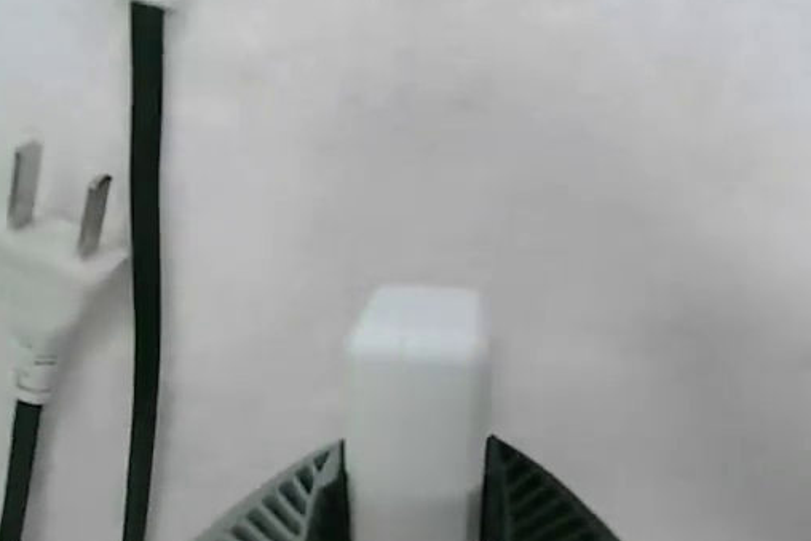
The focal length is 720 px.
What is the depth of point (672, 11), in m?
0.112
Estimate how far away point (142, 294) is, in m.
0.134
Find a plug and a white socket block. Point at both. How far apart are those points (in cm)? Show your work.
Plug: pixel (48, 264), depth ≈ 12.8 cm
White socket block: pixel (417, 431), depth ≈ 10.9 cm
Gap in the image plane ≈ 7.0 cm
Depth gap = 12.8 − 10.9 = 1.9 cm
Straight-line distance = √(gap in the image plane² + depth gap²) = √(7.0² + 1.9²) = 7.3 cm
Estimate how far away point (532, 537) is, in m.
0.099
